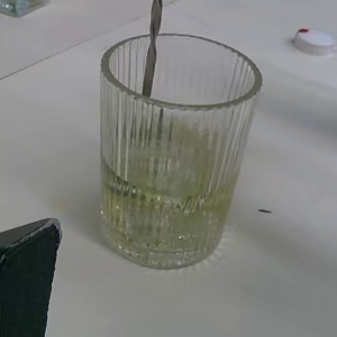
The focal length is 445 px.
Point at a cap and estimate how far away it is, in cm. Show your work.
Location: (315, 39)
Opposite edges: (294, 36), (333, 49)
Size in the image = √((333 - 294)² + (49 - 36)²) = 41 px
Physical size ≈ 4.0 cm
Depth = focal length × physical size / size in the image = 445 × 4.0 / 41 = 43.4 cm
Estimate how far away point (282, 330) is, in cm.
20.1
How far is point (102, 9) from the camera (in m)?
0.463
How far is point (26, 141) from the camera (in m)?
0.290
